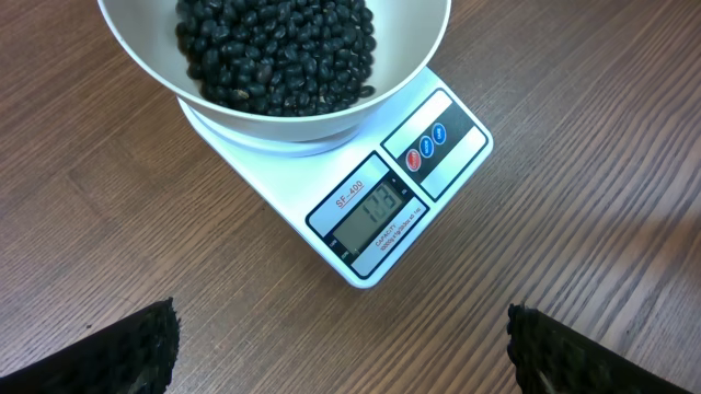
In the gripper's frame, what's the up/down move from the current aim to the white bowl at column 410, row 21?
up: 2.9 in
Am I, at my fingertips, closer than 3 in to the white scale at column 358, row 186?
nope
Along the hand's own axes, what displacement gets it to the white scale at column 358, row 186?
right: 0.2 in, then down: 1.0 in, then forward: 5.7 in
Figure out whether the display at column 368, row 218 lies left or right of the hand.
right
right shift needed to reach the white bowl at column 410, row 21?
yep
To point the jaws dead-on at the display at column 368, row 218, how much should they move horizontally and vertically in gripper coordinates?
right: 0.5 in, then down: 1.7 in
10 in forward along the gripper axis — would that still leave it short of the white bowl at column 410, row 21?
nope
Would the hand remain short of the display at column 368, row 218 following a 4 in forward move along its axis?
yep
